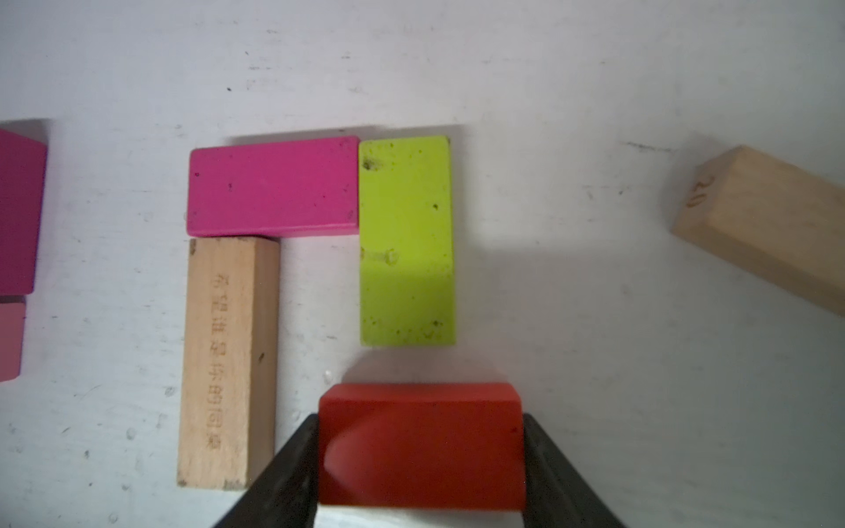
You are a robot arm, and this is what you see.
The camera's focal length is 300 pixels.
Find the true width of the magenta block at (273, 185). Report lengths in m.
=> about 0.029 m
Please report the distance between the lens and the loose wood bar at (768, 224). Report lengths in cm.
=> about 8.3 cm
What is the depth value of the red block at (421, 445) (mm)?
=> about 84 mm
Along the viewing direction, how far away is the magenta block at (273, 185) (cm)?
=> about 9.8 cm
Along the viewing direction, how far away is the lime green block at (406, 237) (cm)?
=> about 9.2 cm
